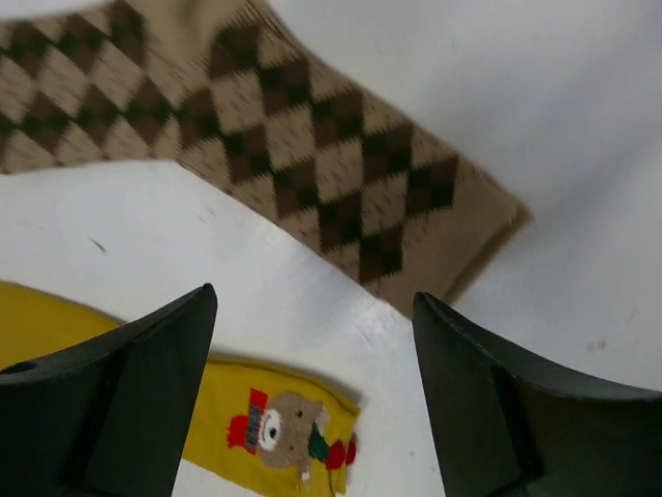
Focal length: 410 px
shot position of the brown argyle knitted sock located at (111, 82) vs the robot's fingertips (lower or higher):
higher
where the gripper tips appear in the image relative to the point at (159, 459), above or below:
above
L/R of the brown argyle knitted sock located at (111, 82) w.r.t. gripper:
left
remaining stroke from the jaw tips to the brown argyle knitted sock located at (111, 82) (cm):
11
